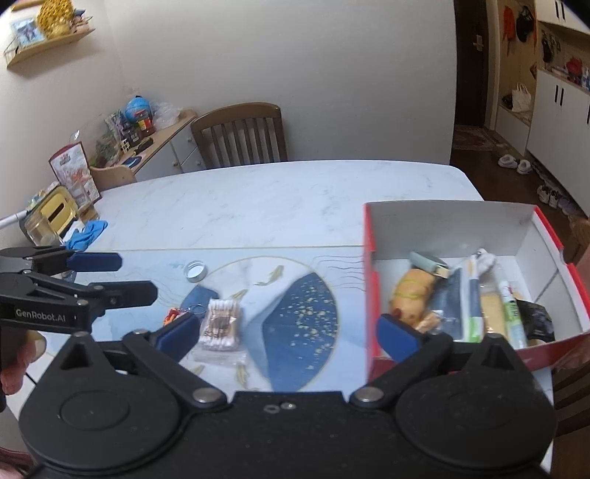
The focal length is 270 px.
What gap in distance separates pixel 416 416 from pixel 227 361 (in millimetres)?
313

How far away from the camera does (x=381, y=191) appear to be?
1.756 ft

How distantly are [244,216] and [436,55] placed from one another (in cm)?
116.0

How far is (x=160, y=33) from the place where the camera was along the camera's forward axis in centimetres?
89.8

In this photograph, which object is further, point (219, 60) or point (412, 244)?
point (219, 60)

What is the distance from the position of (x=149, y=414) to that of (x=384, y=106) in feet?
4.510

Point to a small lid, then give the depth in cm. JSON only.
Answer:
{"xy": [195, 271], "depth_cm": 45.3}

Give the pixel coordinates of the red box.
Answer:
(369, 295)

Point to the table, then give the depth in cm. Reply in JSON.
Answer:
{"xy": [258, 199], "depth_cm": 58.6}

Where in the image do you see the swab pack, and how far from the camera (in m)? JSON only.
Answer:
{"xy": [221, 324], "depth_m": 0.351}

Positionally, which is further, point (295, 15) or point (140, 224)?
point (295, 15)

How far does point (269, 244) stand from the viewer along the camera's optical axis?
1.578ft

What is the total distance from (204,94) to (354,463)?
1.448 m

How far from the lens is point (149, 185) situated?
76.7 centimetres

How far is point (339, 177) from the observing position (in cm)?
59.7

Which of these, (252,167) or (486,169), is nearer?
(252,167)

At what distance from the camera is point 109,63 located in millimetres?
924

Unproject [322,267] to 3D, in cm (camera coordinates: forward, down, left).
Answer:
(42.4, 2.4, -5.0)

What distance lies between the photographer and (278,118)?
3.682 ft

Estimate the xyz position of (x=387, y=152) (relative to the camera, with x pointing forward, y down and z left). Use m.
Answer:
(1.283, -0.511, -0.499)

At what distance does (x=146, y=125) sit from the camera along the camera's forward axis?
1.116 metres
